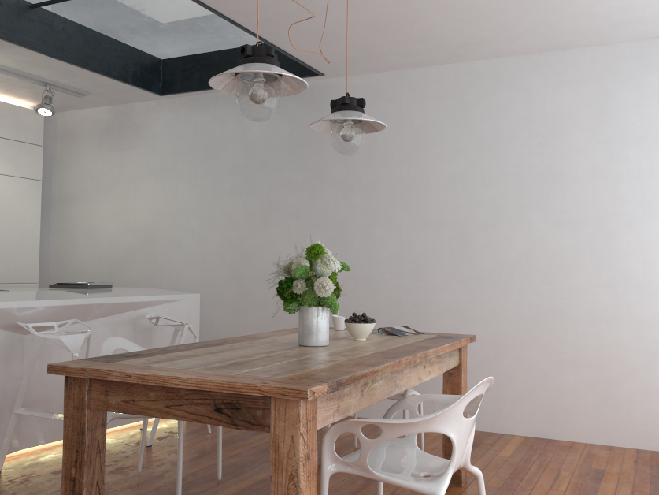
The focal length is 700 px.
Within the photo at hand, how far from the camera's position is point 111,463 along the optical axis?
3773 millimetres

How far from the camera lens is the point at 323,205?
526cm

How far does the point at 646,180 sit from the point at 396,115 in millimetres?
1711

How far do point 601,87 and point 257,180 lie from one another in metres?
2.58

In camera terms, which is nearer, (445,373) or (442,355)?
(442,355)

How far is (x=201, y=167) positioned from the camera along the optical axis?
5.75 m

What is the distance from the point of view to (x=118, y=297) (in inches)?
171

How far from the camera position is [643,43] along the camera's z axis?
4358 mm

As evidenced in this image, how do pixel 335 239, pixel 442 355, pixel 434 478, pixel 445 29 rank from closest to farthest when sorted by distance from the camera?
pixel 434 478 < pixel 442 355 < pixel 445 29 < pixel 335 239

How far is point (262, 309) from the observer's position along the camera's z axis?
17.9 feet

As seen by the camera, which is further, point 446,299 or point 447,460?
point 446,299

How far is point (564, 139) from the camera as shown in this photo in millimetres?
4538

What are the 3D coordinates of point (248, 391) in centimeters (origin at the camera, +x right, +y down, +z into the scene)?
(-23, 40, 197)

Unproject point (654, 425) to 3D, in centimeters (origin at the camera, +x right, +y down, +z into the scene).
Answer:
(195, 106, 427)

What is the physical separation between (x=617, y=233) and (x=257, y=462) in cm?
258

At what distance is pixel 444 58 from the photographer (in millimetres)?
4767

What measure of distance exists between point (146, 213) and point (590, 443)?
3869mm

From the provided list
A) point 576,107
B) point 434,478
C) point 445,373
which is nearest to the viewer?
point 434,478

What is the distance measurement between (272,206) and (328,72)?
44.0 inches

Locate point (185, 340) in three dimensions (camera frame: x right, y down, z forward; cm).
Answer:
(-102, 66, 495)

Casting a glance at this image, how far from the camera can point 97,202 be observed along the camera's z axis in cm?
622

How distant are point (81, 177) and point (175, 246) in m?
1.25

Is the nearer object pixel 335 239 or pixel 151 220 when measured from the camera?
pixel 335 239
